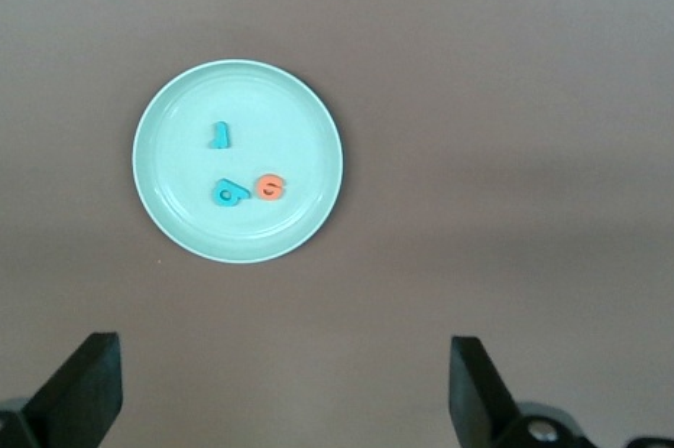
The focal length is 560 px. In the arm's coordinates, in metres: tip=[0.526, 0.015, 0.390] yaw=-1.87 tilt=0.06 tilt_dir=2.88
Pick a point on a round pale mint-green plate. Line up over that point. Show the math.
Round pale mint-green plate: pixel (284, 135)
Going straight down, the gripper lands at: (311, 136)
Gap right in the picture ≈ -0.026 m
Gap up in the picture ≈ 0.002 m
Picture right, in the arm's axes = (cos(yaw), sin(yaw)) = (cos(-1.87), sin(-1.87)) = (-0.295, -0.956)
Picture up, in the arm's axes = (-sin(yaw), cos(yaw)) = (0.956, -0.295)
Move = gap right × picture right + gap up × picture up = -0.026 × (-0.295, -0.956) + 0.002 × (0.956, -0.295) = (0.010, 0.024) m
Target = tip + move = (0.526, 0.015) + (0.010, 0.024) = (0.536, 0.039) m
Distance to move = √(0.010² + 0.024²) = 0.026 m
Already lined up (within 0.02 m)? 0.026 ≥ 0.02, so no
